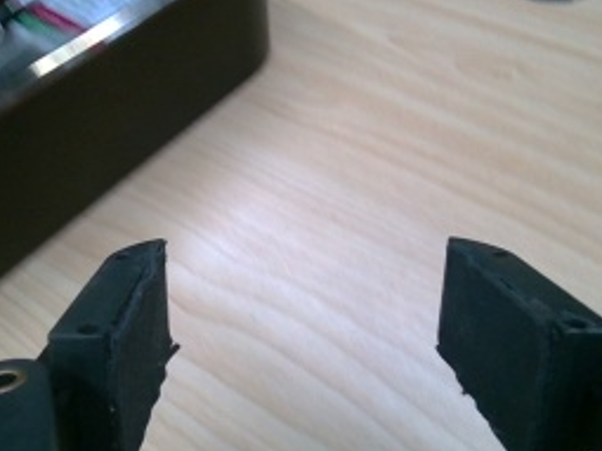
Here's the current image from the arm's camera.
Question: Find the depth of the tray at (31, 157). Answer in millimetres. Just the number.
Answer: 178

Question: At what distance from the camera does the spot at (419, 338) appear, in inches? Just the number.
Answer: 7.1

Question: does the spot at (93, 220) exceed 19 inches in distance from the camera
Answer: No

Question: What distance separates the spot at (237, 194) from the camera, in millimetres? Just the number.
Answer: 220

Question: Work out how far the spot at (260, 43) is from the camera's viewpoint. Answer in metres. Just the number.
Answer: 0.259

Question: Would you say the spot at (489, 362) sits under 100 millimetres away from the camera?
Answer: Yes

